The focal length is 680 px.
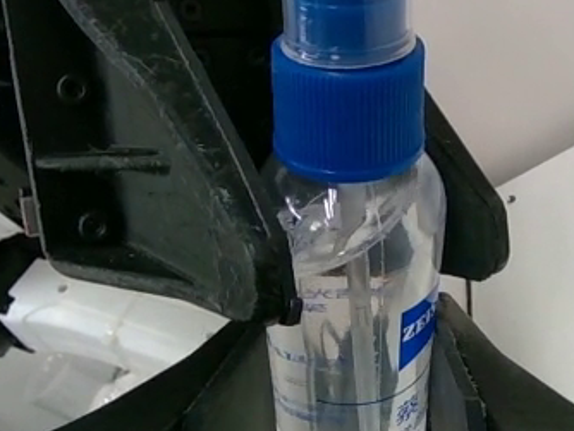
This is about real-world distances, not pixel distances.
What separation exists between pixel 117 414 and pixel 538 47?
1.871 feet

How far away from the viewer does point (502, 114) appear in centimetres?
62.1

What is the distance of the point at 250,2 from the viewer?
6.60 inches

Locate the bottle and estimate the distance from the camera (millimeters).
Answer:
(351, 371), 113 millimeters

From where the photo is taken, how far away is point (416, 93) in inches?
3.84

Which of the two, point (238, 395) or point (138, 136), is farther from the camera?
point (138, 136)

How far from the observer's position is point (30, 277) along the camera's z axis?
1.616ft

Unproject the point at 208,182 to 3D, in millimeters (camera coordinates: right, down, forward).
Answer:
(-12, -5, 106)

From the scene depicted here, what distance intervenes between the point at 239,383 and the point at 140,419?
0.02 metres

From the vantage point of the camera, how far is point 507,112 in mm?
619

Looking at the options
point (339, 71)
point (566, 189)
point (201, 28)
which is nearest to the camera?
point (339, 71)

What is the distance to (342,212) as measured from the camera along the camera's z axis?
99 millimetres

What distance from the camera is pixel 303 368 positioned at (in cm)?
11.5

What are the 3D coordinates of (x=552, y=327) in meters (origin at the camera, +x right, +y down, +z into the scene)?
(0.188, 0.080, 0.462)

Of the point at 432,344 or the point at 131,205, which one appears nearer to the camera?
the point at 432,344

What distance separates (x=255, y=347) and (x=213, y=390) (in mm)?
20

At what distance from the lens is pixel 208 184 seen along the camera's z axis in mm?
106
